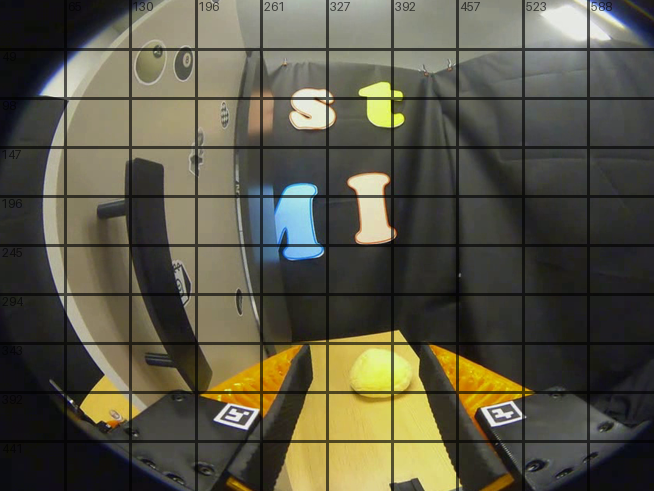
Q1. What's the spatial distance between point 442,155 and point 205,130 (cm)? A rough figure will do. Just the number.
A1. 92

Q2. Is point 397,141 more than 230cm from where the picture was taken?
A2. no

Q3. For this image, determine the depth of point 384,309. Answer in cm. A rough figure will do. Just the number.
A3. 97

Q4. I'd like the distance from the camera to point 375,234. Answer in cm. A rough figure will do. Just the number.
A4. 93

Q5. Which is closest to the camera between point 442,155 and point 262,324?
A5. point 262,324

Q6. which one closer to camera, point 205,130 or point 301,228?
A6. point 205,130

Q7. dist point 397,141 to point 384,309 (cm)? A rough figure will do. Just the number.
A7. 79

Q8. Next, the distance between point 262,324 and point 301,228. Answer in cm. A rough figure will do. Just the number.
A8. 50

